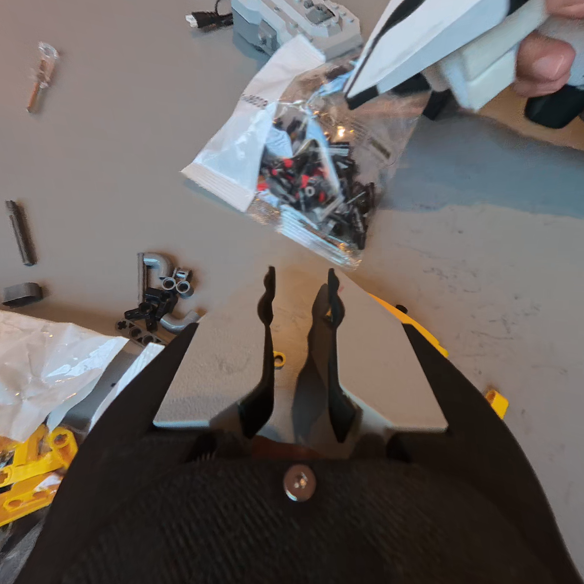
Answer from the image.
Measured from the camera, the spot at (209, 526) is 4.5 cm away.
The depth of the spot at (448, 213) exceeds that of the spot at (445, 86) by 3.6 cm.
The depth of the spot at (499, 334) is 16.3 cm.
